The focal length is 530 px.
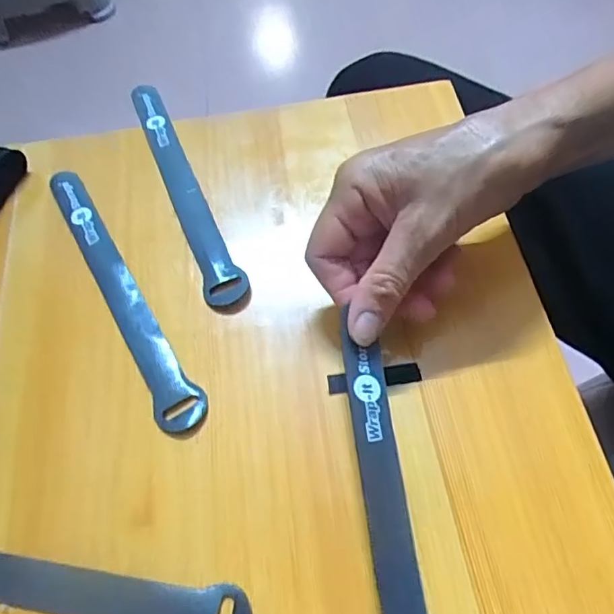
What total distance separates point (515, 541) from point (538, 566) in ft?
0.043

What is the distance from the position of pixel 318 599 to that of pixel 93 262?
222mm

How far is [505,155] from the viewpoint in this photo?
230 millimetres

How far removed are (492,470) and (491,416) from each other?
26mm

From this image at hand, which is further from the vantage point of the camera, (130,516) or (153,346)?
(153,346)

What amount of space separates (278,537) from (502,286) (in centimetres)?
25.3

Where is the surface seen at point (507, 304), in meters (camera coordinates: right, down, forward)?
(0.149, -0.002, 0.397)

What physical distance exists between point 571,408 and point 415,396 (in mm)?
76

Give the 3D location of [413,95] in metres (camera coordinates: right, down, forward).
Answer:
(0.075, -0.150, 0.377)

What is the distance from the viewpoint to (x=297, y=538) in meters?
0.235

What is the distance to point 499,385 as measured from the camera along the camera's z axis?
10.54 inches

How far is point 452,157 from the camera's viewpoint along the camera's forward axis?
23.4cm

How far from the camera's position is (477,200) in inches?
9.16

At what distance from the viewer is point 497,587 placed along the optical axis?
0.748ft

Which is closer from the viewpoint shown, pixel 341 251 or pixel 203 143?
pixel 341 251

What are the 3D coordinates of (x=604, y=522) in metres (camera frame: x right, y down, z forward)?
(0.136, 0.098, 0.243)

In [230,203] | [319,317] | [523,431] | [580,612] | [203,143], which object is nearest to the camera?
[580,612]

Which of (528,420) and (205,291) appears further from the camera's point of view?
(205,291)

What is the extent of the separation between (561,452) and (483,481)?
4.1cm

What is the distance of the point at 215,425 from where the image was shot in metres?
0.263

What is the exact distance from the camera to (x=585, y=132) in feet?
0.816

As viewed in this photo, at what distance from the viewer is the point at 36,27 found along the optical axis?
131.4cm

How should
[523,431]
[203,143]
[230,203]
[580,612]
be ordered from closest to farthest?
1. [580,612]
2. [523,431]
3. [203,143]
4. [230,203]
